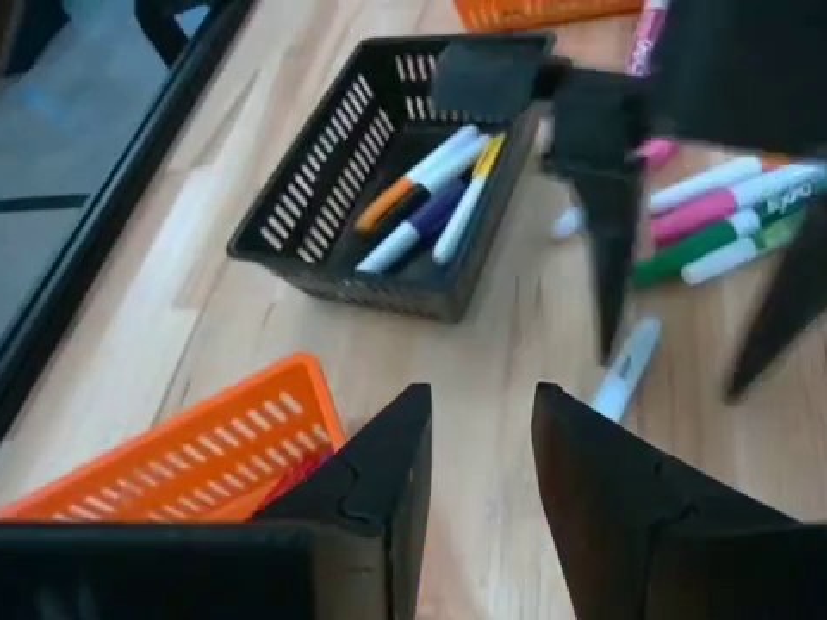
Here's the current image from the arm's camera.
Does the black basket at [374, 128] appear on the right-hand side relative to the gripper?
Nope.
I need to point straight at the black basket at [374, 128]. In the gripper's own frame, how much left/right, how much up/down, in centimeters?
Move the gripper 5 centimeters left and 5 centimeters up.
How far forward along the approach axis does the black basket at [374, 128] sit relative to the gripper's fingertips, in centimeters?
Estimated 25 centimeters.
